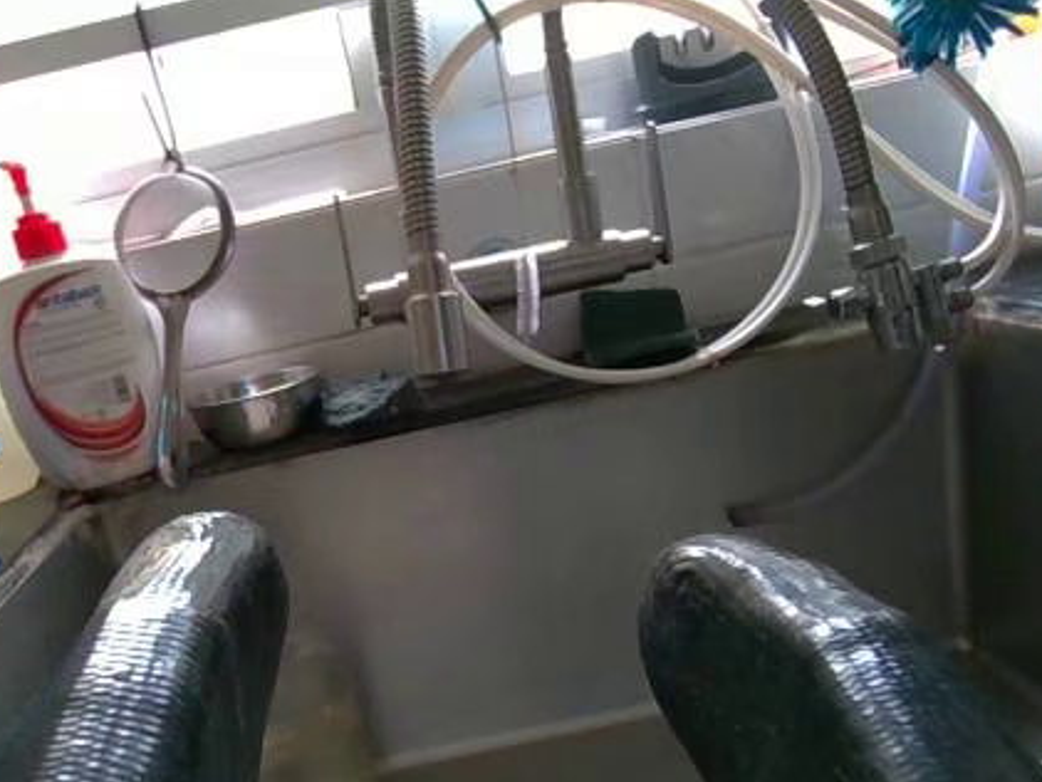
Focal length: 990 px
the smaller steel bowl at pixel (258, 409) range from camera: 59.5 cm
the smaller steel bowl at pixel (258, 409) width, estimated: 7.7 cm
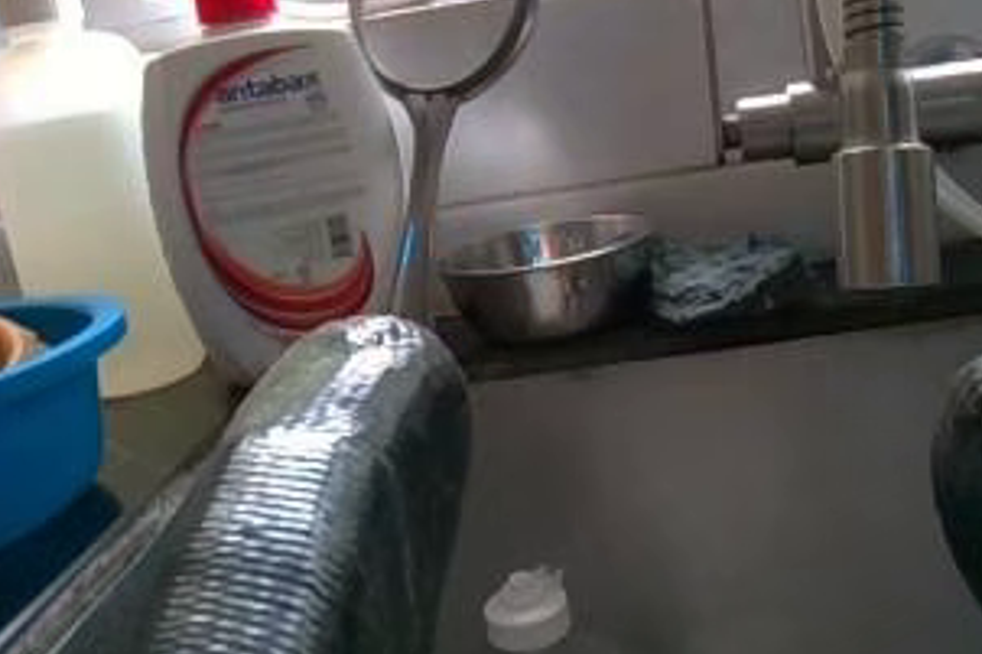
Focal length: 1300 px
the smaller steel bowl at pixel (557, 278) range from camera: 48.5 cm
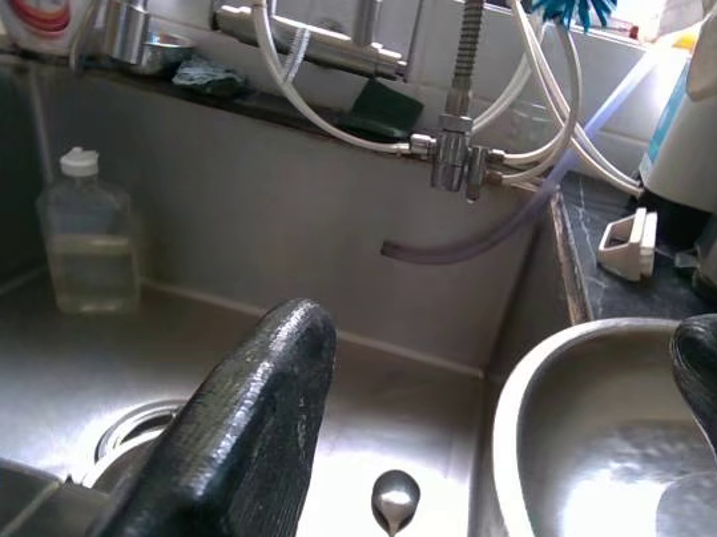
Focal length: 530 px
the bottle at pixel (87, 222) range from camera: 53.0 cm
